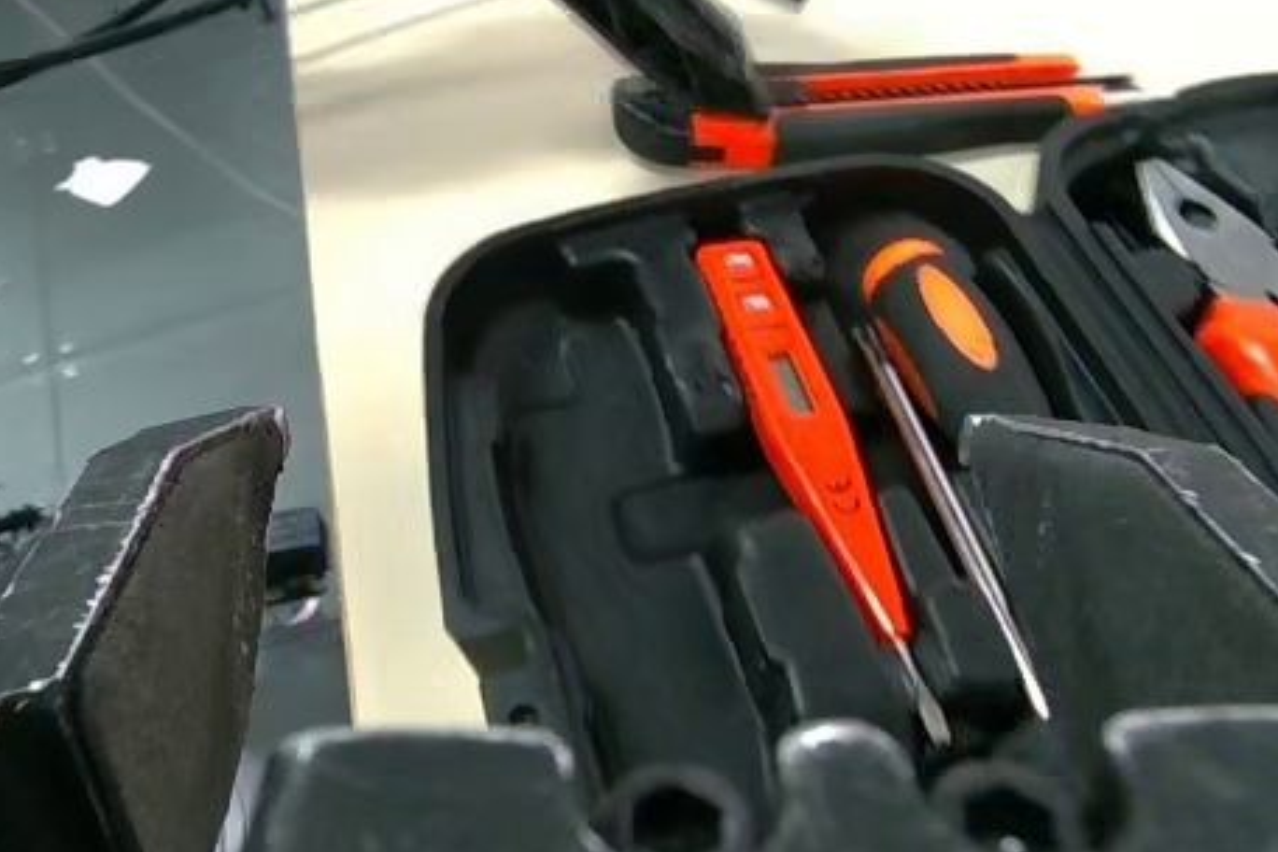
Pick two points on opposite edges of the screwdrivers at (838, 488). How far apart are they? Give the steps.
Physical span ~ 1.6 cm
Opposite edges: (797, 508), (868, 474)
Apparent span = sqrt((868 - 797)**2 + (508 - 474)**2) = 79 px
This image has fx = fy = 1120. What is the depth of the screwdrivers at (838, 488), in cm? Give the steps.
Distance = focal length * physical span / apparent span = 1120 * 1.6 / 79 = 22.7 cm
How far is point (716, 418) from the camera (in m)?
0.236
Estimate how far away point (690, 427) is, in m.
0.236
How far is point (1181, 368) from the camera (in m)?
0.222
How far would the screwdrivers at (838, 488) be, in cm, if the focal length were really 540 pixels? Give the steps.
Distance = focal length * physical span / apparent span = 540 * 1.6 / 79 = 10.9 cm
